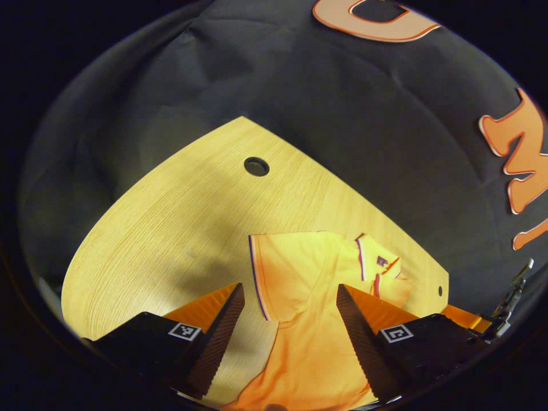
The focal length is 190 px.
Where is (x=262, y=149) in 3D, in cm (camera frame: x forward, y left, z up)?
(42.5, 2.9, 15.5)

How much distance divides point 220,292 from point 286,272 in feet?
0.59

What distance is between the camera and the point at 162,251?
0.722 ft

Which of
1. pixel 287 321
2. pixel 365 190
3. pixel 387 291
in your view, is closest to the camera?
pixel 287 321

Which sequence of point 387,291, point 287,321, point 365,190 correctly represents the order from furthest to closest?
point 365,190, point 387,291, point 287,321

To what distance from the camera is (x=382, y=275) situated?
33.8 cm

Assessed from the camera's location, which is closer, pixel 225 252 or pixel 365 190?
pixel 225 252

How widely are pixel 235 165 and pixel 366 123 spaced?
0.970 feet

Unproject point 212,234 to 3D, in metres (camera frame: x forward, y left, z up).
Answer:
(0.271, 0.097, -0.051)

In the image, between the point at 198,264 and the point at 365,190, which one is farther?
the point at 365,190

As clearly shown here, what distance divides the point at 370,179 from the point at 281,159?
233 mm

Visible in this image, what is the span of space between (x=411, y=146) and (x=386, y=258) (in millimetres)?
315

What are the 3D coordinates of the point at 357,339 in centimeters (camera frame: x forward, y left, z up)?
(7.2, -4.7, -9.2)

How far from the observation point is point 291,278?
28.3 cm

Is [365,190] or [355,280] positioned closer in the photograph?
[355,280]

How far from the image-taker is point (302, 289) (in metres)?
0.28

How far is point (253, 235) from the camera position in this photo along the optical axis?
299 mm

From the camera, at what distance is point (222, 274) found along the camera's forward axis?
0.24m

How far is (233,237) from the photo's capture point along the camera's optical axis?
0.934 ft

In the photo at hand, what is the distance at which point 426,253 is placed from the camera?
0.48 meters

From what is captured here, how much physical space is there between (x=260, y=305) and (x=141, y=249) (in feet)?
0.66

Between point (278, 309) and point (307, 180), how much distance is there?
0.32 meters

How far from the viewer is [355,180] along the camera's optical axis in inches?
17.45
